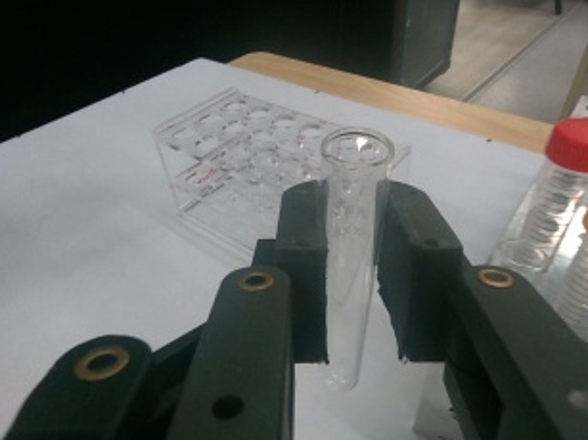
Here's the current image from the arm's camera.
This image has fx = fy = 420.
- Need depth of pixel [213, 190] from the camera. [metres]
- Roughly 0.303 metres.
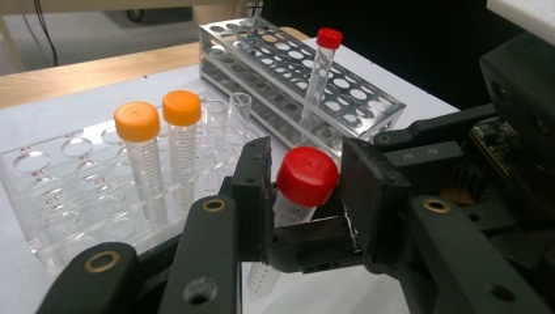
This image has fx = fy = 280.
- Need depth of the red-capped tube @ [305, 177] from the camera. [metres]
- Roughly 0.094 metres.
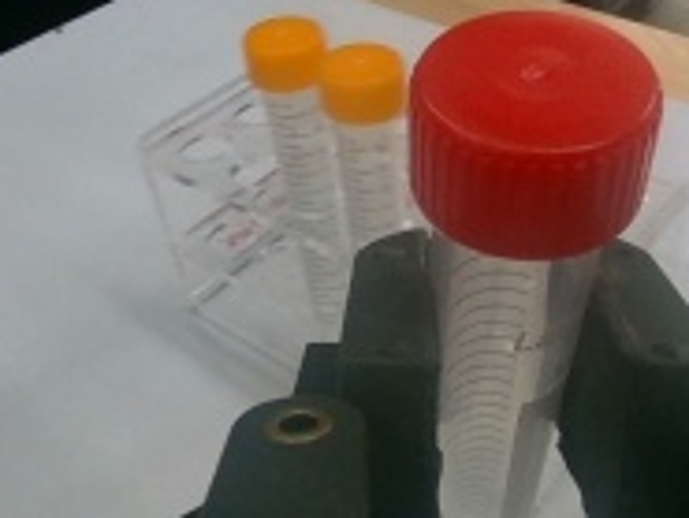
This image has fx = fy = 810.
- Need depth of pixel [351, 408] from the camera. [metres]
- Roughly 0.075 metres.
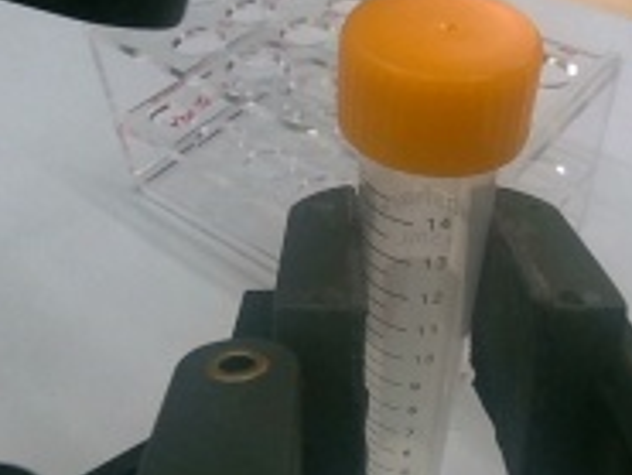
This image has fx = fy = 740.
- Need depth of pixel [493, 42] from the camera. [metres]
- Roughly 0.071 metres.
